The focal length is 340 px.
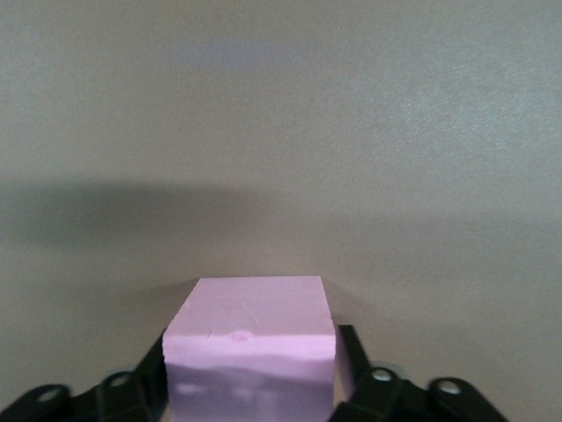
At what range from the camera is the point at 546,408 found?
187 millimetres

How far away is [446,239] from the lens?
0.174 metres

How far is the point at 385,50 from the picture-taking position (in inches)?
6.28

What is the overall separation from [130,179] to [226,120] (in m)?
0.058

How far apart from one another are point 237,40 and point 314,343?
137mm

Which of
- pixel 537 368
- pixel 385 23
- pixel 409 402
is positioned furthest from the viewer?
pixel 537 368

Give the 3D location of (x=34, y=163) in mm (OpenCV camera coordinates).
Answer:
(-126, -25, 171)

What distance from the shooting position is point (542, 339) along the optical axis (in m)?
0.181

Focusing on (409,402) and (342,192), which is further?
(342,192)

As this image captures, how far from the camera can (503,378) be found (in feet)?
0.607

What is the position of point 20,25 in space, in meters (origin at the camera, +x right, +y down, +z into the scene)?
(-0.125, -0.089, 0.161)

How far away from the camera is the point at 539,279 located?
17.6cm

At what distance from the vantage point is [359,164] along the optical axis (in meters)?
0.168

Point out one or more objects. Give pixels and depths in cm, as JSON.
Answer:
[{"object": "pink matte foam cube", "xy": [250, 347], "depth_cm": 11.6}]

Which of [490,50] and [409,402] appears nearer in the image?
[409,402]

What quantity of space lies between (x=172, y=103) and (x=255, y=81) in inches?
1.66

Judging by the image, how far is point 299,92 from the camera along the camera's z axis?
163 mm

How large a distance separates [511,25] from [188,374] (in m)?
0.204
